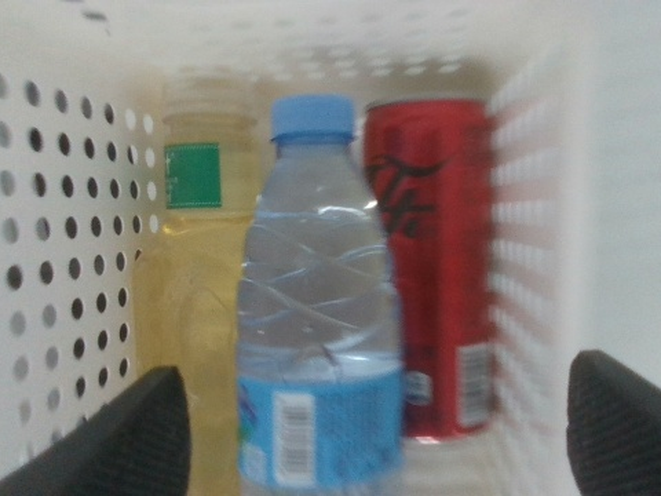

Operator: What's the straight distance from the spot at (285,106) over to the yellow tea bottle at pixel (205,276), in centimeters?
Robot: 9.3 centimetres
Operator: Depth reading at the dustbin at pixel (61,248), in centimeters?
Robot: 24.1 centimetres
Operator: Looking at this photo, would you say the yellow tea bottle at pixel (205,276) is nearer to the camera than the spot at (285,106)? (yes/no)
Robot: no
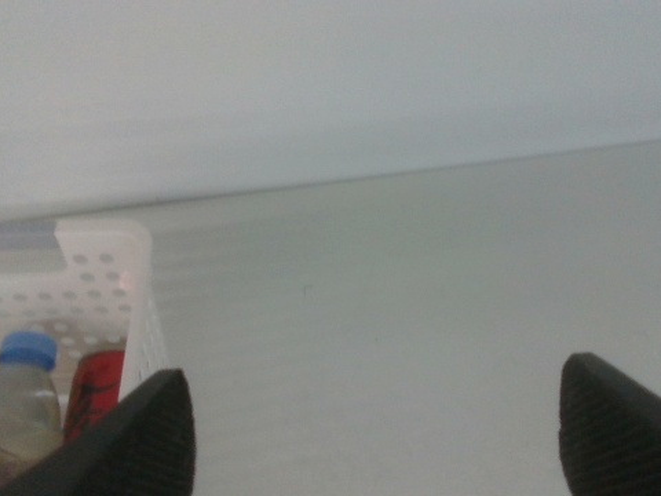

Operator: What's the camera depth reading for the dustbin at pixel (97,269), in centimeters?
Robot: 39.1 centimetres
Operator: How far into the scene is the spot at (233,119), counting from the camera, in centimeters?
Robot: 53.3 centimetres
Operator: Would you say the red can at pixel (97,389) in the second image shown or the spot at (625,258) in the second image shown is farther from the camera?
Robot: the spot at (625,258) in the second image shown
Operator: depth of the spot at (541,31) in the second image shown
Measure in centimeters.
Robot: 51.2 centimetres
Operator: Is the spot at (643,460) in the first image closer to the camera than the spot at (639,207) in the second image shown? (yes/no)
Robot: yes
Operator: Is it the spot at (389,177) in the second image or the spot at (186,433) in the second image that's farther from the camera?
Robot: the spot at (389,177) in the second image
